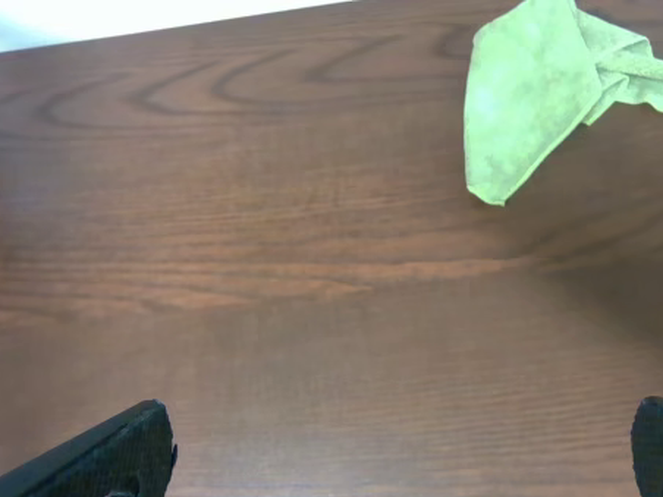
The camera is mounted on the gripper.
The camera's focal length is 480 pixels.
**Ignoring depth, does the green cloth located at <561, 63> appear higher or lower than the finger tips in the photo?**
Higher.

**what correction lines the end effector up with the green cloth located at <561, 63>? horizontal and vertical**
147 mm right; 57 mm up.

